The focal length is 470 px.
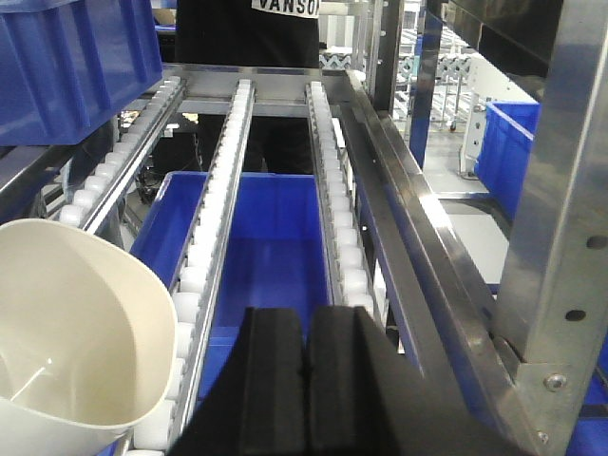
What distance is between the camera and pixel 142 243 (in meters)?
0.853

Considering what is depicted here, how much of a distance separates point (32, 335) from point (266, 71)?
787 mm

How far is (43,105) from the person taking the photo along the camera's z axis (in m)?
0.527

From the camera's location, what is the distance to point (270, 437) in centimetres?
7.0

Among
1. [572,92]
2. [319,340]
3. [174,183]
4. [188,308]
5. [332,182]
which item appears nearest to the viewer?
[319,340]

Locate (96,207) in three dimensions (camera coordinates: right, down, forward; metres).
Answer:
(-0.240, -0.006, 0.549)

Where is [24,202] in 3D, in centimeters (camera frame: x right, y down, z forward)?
(-32.2, -1.1, 54.7)

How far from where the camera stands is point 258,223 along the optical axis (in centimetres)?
105.6

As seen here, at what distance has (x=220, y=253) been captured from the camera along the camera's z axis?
0.479 meters

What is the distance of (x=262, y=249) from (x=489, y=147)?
54.4 cm

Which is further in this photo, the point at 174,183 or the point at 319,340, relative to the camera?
the point at 174,183

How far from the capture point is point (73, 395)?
307mm

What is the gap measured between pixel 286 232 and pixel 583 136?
83.8 centimetres

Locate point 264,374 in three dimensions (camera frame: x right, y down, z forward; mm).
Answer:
(-7, 29, 85)

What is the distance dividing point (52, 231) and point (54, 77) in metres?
0.301

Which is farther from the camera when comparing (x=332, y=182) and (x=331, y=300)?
(x=332, y=182)

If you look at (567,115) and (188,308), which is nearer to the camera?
(567,115)

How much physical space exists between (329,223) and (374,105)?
417 millimetres

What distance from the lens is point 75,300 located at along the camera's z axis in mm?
314

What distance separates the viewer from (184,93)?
1.002 meters

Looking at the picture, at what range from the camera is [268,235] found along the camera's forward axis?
106.6 cm

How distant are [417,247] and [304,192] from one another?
57.7 centimetres

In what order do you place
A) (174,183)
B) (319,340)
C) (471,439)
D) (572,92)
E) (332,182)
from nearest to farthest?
(471,439), (319,340), (572,92), (332,182), (174,183)
